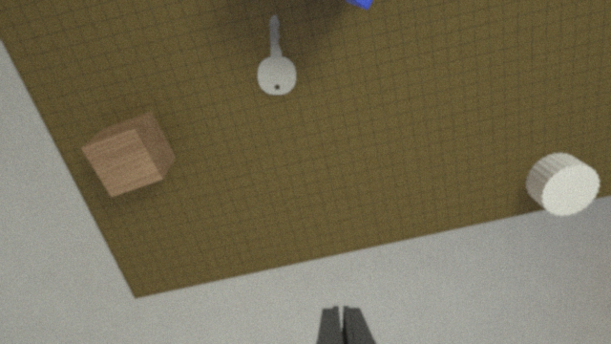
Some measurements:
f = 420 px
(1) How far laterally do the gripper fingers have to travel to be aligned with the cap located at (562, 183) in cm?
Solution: 19.7 right
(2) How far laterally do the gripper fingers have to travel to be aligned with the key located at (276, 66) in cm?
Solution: 2.6 left
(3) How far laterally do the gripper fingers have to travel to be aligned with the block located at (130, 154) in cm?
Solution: 12.4 left
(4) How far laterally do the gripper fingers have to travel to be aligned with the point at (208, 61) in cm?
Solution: 7.4 left
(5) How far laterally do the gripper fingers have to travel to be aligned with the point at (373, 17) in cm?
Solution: 4.3 right
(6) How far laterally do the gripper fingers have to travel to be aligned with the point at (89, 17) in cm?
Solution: 15.1 left
